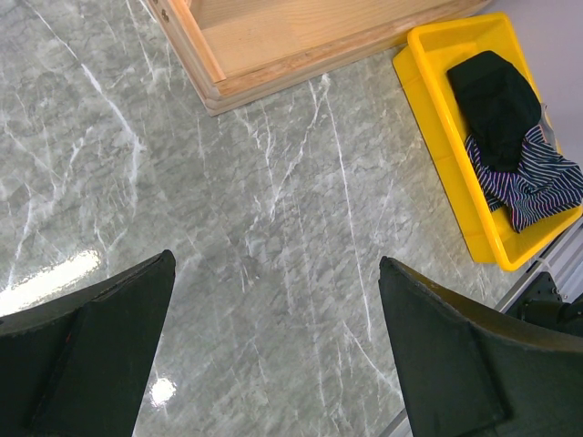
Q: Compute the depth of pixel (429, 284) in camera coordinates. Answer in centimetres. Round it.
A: 11
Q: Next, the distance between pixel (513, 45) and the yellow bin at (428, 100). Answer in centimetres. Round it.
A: 23
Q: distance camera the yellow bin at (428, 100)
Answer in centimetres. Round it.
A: 51
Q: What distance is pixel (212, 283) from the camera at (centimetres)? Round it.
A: 38
